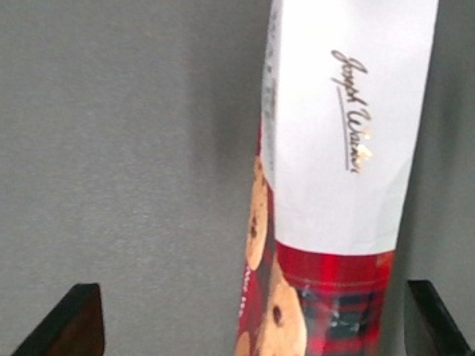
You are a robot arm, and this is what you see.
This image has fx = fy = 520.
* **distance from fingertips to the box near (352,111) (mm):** 66
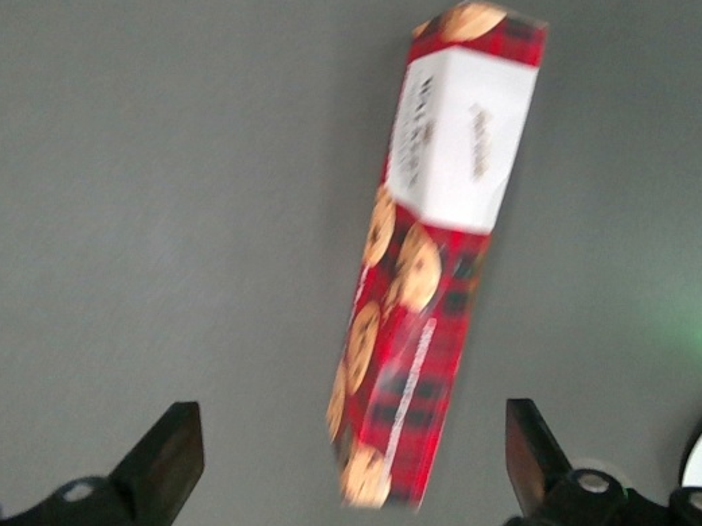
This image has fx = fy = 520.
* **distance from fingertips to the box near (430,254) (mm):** 86
